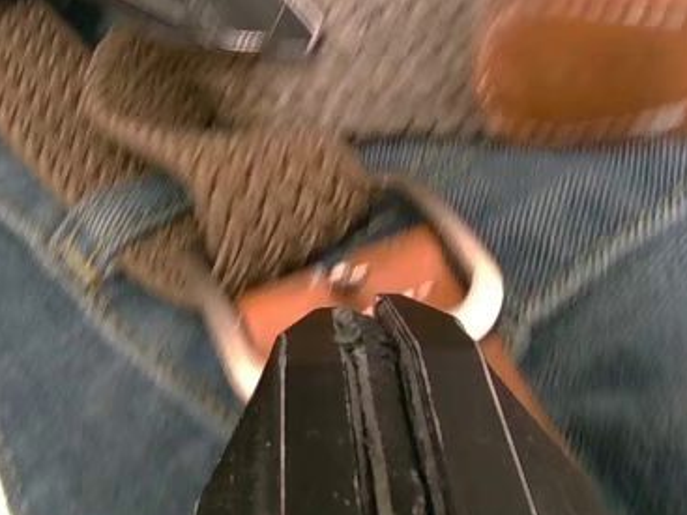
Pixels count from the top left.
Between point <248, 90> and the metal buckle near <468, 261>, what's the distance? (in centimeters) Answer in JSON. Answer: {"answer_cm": 5.2}
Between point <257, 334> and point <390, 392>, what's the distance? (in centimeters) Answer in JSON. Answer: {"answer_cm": 3.9}
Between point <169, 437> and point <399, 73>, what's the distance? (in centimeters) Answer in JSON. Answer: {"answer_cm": 7.1}
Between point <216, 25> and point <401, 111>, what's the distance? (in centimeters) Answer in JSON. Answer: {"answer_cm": 3.5}
